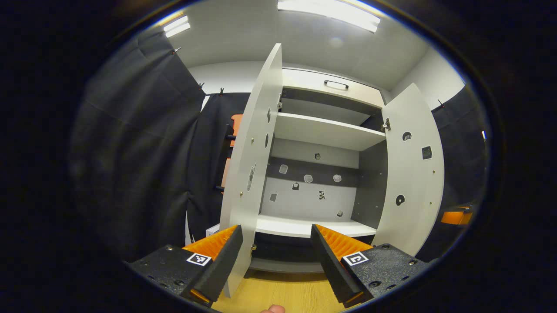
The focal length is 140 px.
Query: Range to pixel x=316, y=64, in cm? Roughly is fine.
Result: approximately 76 cm
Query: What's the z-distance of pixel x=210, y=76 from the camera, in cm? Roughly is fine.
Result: approximately 78 cm
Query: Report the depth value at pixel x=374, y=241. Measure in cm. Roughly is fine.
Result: approximately 16 cm
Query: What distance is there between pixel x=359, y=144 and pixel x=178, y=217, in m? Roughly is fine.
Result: approximately 0.60 m
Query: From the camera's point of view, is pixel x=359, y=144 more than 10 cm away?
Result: yes
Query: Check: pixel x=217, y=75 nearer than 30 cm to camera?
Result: no
